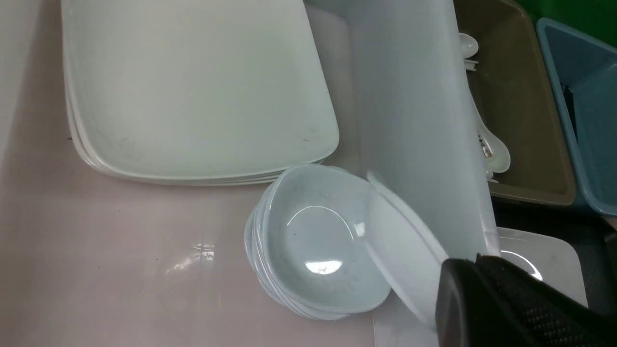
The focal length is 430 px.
Range to the spot at pixel column 408, row 47 in cm? -> 45.4
Estimate the real-world distance between the olive tub @ column 520, row 121 and the blue tub @ column 593, row 144. (Unit: cm) -> 24.3
Estimate the camera's range to the spot at pixel column 132, row 205. (Unit: cm) -> 38.1
how far away is the blue tub @ column 593, row 144 from the camera in this shot
(Unit: cm) -> 74.4
